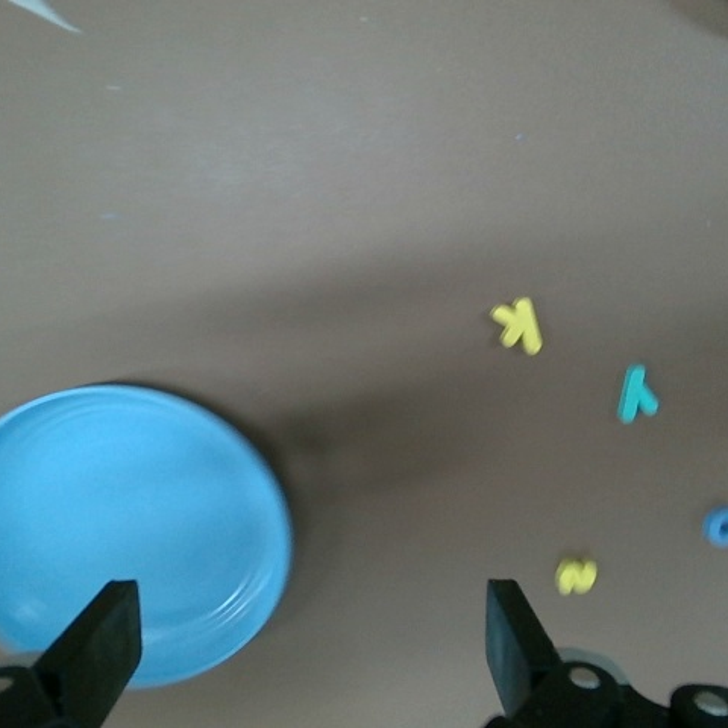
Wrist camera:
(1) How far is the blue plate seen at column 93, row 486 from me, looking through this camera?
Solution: 351 mm
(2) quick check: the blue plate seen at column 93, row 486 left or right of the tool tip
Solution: Left
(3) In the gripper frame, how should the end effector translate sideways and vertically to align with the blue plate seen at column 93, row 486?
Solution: 145 mm left, 23 mm down
